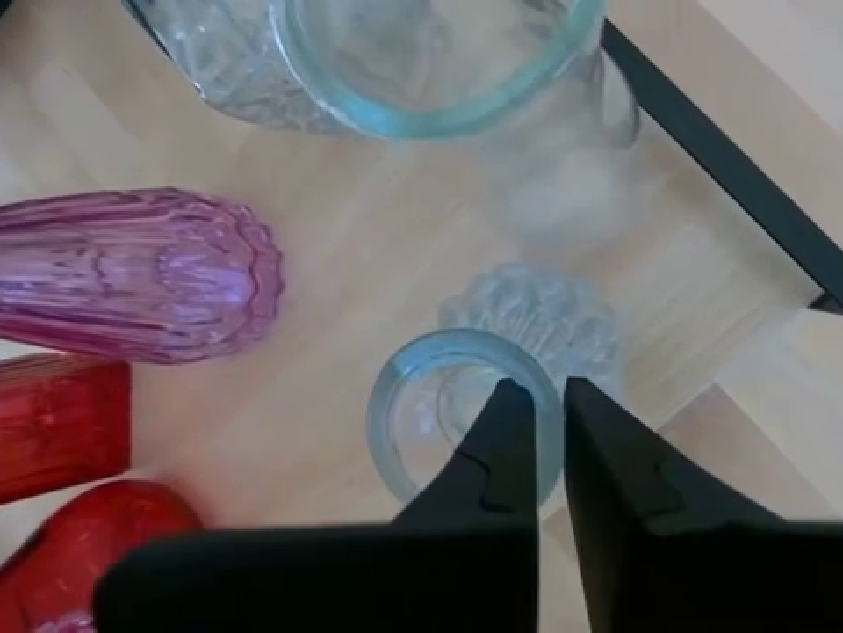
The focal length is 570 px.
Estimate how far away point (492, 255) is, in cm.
22.1
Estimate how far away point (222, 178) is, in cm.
24.4
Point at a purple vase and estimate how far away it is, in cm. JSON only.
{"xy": [129, 275], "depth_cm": 18.7}
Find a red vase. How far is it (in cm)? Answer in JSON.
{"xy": [27, 415], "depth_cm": 22.2}
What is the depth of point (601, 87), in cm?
20.7
